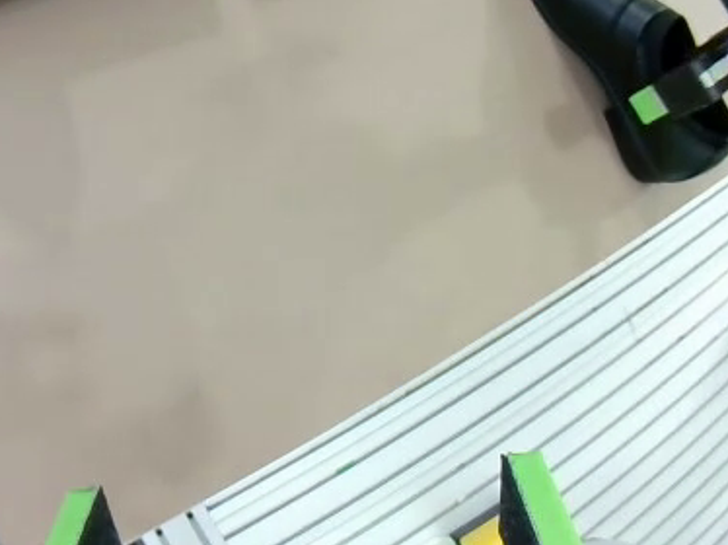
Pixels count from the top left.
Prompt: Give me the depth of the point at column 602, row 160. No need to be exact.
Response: The camera is 56 centimetres from the point at column 602, row 160.

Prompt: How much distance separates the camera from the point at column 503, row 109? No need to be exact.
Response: Depth: 52 centimetres.

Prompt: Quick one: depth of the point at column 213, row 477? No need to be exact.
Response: Its depth is about 43 centimetres.

